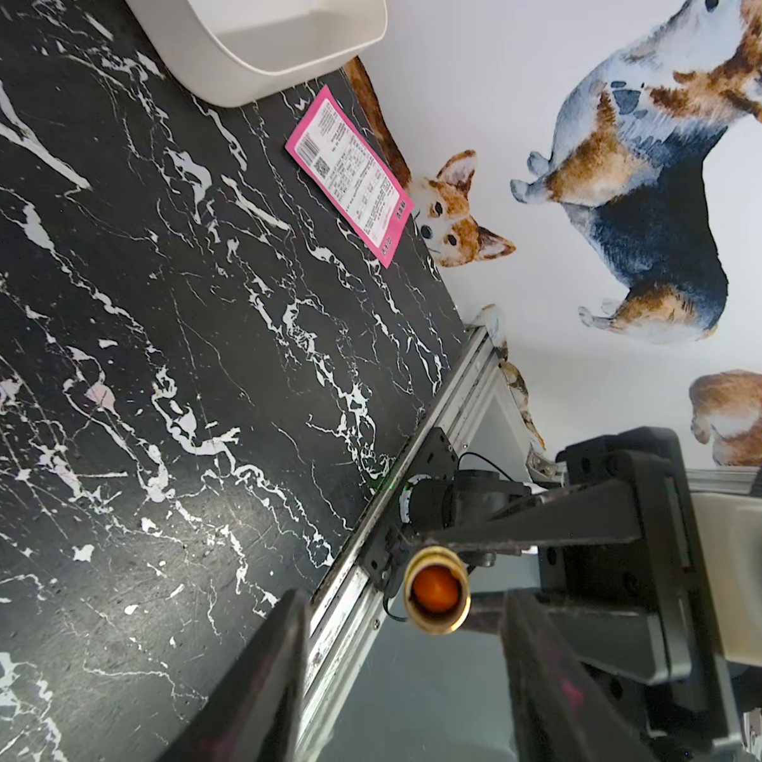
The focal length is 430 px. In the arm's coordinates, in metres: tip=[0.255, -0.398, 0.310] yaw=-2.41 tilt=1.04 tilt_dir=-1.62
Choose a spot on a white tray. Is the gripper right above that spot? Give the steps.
White tray: pixel (239, 72)
Where the gripper would land: (70, 512)
Gap right in the picture ≈ 0.050 m
Gap up in the picture ≈ 0.303 m
Picture right, in the arm's axes = (cos(yaw), sin(yaw)) = (cos(-2.41), sin(-2.41)) = (-0.744, -0.668)
Picture up, in the arm's axes = (-sin(yaw), cos(yaw)) = (0.668, -0.744)
Move = gap right · picture right + gap up · picture up = 0.050 · (-0.744, -0.668) + 0.303 · (0.668, -0.744) = (0.165, -0.259) m
Target = tip + move = (0.255, -0.398) + (0.165, -0.259) = (0.420, -0.657) m
Distance to move = √(0.165² + (-0.259)²) = 0.307 m
Lined up (within 0.02 m)? 0.307 ≥ 0.02, so no
